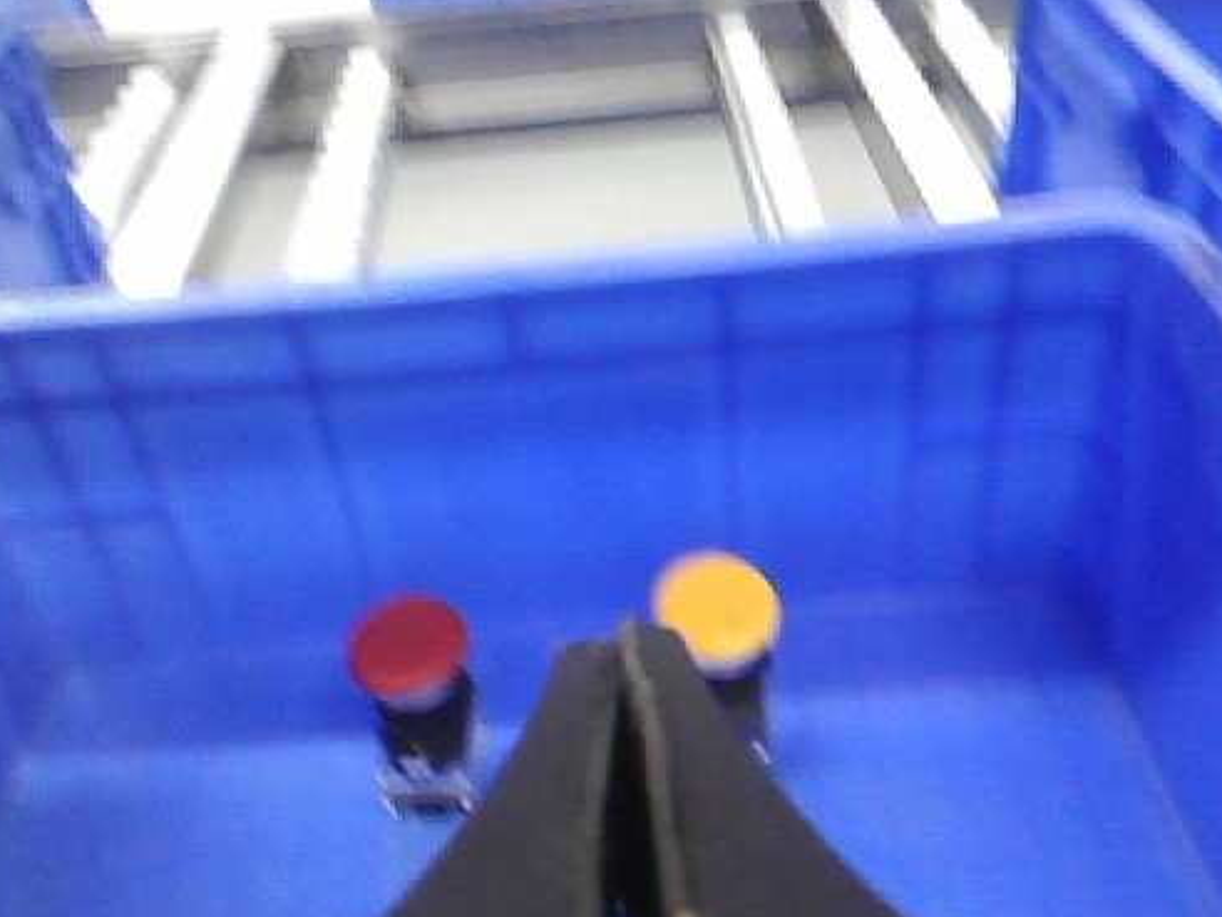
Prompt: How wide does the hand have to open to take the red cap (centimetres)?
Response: Roughly 3.7 centimetres.

